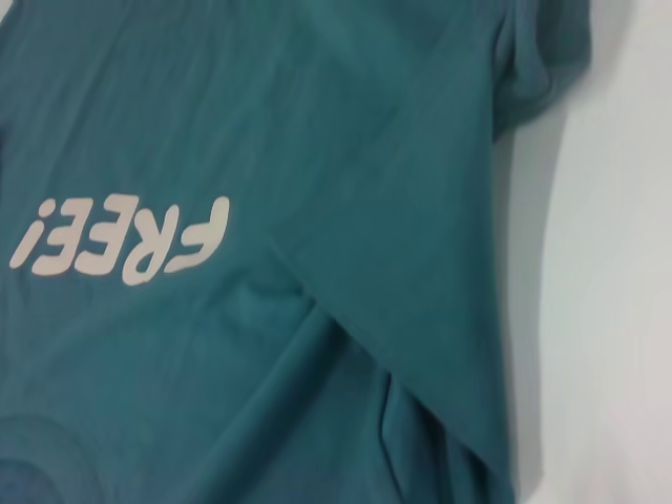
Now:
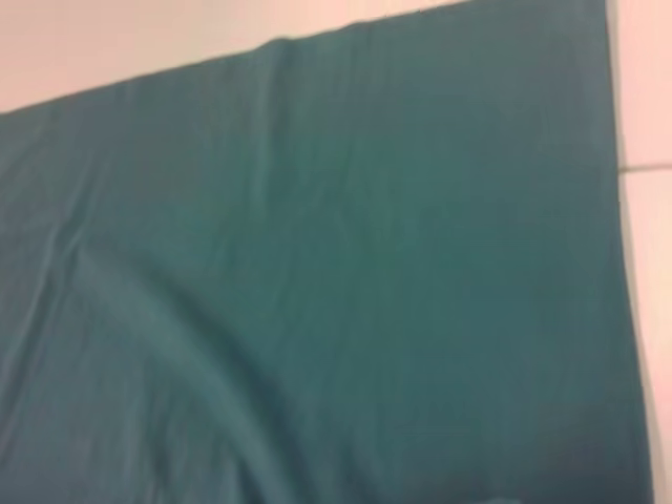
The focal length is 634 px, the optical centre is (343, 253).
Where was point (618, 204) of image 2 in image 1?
out of view
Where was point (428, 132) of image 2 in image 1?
out of view
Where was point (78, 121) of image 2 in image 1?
out of view
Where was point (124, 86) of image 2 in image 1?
out of view
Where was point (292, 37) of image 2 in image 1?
out of view
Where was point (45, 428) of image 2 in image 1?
[109, 175]
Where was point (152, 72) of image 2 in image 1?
out of view
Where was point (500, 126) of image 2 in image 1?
out of view
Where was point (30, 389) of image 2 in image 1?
[98, 147]
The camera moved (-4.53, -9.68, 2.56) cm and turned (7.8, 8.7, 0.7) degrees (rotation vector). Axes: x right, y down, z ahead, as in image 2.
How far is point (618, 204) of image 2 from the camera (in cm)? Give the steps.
Same point in image 1: out of view, so can't triangulate
Estimated depth ~ 32.3 cm
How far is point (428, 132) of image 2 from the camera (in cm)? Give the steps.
Same point in image 1: out of view, so can't triangulate
Estimated depth ~ 39.3 cm
